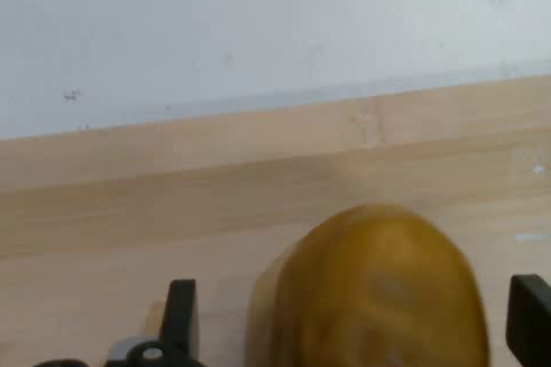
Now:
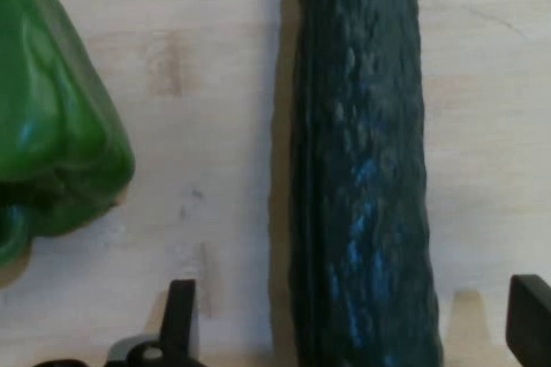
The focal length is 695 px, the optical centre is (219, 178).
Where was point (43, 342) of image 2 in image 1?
out of view
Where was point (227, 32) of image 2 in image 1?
out of view
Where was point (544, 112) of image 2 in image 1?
out of view
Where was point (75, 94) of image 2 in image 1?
out of view
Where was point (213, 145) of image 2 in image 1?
out of view
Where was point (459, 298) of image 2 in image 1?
out of view
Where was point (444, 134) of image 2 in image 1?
out of view
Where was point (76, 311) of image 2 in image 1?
out of view
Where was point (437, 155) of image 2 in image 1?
out of view
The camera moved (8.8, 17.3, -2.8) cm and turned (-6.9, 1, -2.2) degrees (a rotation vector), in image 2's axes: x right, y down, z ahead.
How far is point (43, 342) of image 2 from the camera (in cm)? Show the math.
Match in image 1: out of view, so can't triangulate
Estimated depth ≈ 20.7 cm
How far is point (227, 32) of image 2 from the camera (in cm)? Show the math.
Match in image 1: out of view, so can't triangulate
Estimated depth ≈ 23.3 cm
